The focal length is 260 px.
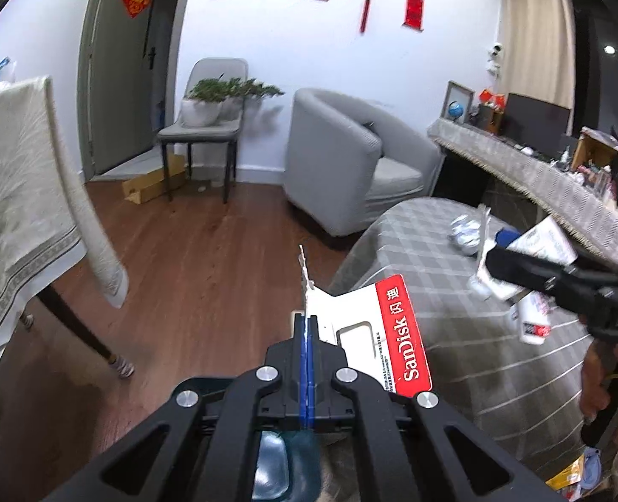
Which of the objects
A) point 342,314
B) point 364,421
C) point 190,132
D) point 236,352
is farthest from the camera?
point 190,132

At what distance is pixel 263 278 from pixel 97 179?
1.765 meters

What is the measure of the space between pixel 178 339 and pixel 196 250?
0.456 meters

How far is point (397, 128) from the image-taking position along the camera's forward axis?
130.7 cm

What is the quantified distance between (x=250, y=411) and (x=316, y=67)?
5.514ft

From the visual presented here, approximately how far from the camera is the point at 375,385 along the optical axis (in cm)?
7.2

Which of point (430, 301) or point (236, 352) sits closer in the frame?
point (430, 301)

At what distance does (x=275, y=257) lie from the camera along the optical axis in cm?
108.4

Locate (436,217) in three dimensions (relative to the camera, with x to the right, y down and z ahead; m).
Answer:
(0.208, -0.055, 0.387)

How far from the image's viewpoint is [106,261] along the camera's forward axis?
0.355 meters

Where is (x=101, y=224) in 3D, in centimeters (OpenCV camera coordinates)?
(-111.9, -15.2, 107.5)

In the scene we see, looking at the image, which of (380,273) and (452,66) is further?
(452,66)

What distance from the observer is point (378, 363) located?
0.381ft

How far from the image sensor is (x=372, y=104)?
1447 millimetres

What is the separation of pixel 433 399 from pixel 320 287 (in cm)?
91.8

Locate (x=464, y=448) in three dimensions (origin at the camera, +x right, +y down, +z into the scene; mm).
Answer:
(43, 54, 46)

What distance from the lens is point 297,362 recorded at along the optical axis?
0.087m

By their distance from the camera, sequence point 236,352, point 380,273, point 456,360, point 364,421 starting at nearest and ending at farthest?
point 364,421, point 456,360, point 380,273, point 236,352

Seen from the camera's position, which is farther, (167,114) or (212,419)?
(167,114)

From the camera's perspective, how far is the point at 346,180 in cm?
96.6

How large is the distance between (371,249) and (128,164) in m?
2.315

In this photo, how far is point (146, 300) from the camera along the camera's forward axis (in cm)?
77.2

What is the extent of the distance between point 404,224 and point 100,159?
2.342 metres
